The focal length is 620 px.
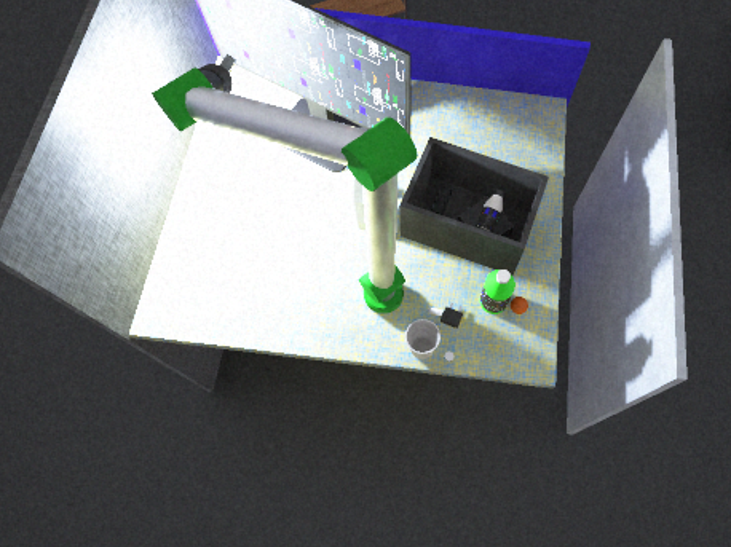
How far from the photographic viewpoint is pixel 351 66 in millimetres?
1317

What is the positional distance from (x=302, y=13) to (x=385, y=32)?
0.39 meters

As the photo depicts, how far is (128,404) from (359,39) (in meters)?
1.49

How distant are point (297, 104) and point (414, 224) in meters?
0.52

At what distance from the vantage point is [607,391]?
5.261ft

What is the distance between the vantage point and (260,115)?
936 millimetres

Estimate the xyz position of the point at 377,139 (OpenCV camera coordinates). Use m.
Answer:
(0.017, -0.181, 0.837)

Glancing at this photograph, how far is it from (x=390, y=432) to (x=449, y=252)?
0.79 metres

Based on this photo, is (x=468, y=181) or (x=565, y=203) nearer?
(x=468, y=181)

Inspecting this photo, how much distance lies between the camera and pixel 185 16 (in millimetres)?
1577

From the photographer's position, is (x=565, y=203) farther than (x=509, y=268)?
Yes

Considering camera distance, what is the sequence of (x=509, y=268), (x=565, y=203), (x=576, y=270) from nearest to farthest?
1. (x=509, y=268)
2. (x=576, y=270)
3. (x=565, y=203)

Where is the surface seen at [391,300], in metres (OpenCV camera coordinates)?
(0.065, 0.064, 1.475)

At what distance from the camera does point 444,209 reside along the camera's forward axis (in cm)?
156.3

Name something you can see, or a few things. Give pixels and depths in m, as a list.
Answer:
- bottle [497, 291]: 1.358 m
- monitor [304, 51]: 1.374 m
- cup [422, 338]: 1.469 m

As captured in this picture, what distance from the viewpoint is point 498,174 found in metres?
1.47

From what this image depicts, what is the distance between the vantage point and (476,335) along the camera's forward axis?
4.810 ft

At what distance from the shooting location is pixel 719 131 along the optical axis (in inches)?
93.80
